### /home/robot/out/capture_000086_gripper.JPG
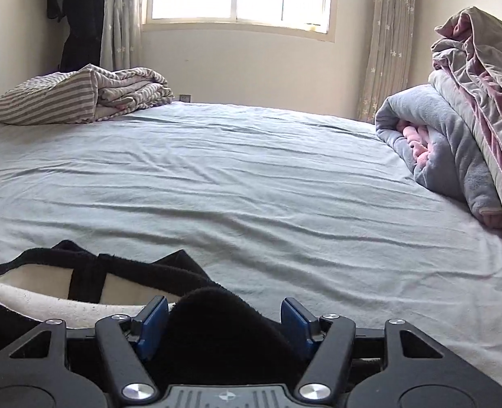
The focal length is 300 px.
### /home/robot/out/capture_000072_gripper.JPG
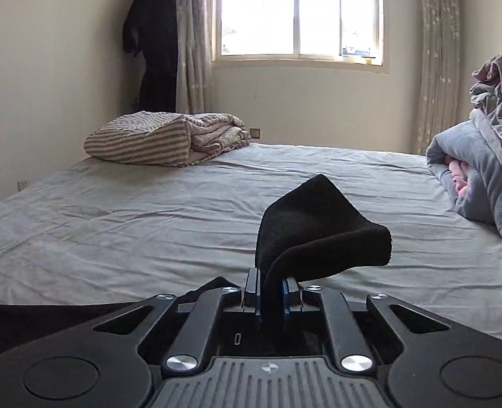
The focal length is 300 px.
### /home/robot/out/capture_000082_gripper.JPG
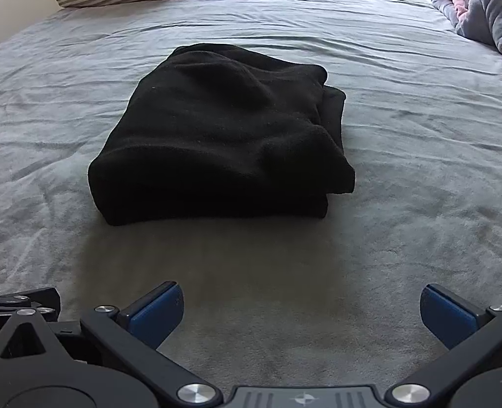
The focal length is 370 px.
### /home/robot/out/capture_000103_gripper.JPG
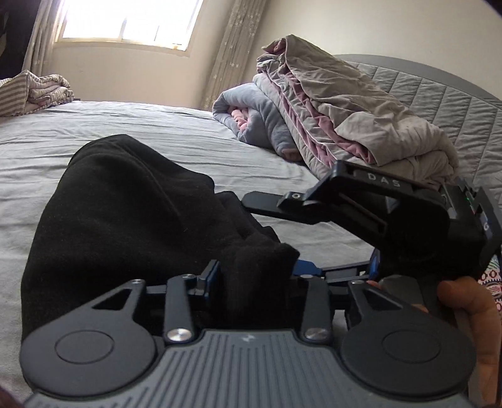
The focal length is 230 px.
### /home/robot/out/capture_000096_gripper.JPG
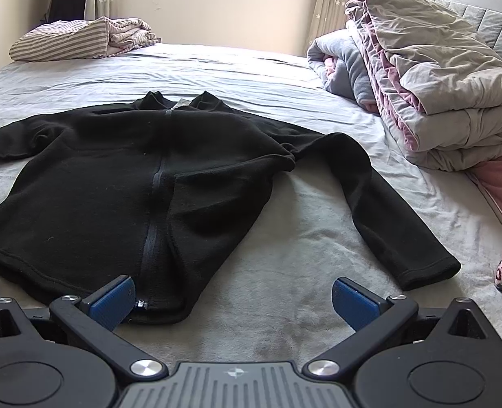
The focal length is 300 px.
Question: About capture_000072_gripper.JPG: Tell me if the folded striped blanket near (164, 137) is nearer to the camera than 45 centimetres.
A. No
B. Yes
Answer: A. No

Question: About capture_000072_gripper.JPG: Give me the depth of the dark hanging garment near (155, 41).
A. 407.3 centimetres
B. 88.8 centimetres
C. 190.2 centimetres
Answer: C. 190.2 centimetres

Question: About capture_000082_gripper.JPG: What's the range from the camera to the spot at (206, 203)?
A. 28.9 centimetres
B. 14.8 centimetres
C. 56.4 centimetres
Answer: A. 28.9 centimetres

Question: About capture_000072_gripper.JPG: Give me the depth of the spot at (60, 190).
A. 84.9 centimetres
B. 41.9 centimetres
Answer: A. 84.9 centimetres

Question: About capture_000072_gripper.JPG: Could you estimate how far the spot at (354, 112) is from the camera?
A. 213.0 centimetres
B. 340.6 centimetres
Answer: A. 213.0 centimetres

